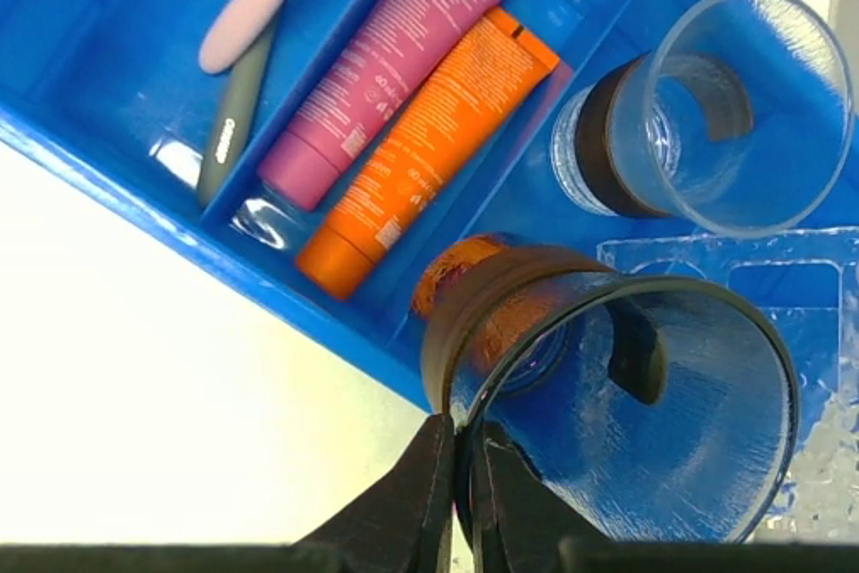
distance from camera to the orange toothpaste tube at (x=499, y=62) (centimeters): 29.8
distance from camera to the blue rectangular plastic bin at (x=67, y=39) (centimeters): 25.5
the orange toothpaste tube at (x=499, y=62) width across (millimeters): 33
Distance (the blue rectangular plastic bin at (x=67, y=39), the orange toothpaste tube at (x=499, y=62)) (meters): 0.174
